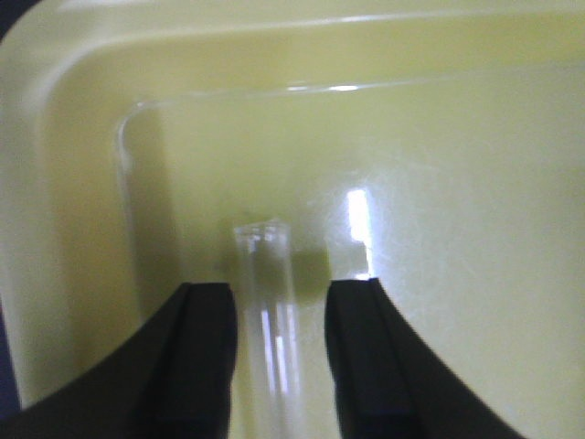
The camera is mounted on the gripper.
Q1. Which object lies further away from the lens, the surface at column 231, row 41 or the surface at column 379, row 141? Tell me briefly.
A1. The surface at column 379, row 141 lies farther out.

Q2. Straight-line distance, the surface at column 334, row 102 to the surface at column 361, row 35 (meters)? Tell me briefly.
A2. I'd say 0.029 m.

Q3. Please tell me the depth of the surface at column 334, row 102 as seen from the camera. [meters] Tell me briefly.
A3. Roughly 0.147 m.

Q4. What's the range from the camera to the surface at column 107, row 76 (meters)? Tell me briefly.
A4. Close to 0.116 m.

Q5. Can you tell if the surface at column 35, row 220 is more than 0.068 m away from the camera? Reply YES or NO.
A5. YES

